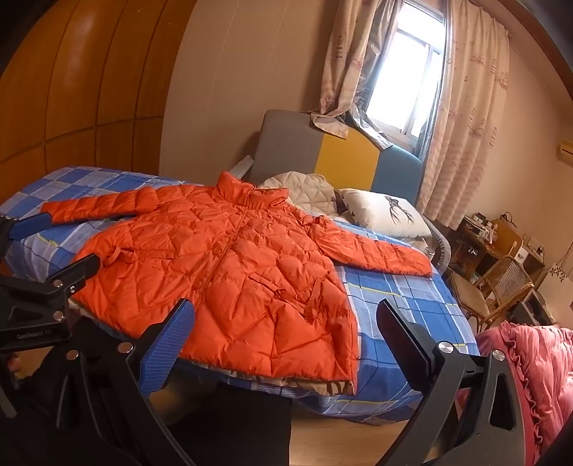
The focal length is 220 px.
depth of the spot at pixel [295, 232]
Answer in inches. Roughly 21.8in.
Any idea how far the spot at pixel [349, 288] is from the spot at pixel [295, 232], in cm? 18.7cm or so.
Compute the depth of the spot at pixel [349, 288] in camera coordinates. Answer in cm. Maybe 48.2cm.
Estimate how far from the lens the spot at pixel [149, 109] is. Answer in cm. Maybe 122.5cm.
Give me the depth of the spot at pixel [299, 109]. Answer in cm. Looks like 140.8cm.
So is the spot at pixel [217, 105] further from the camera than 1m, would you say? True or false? true
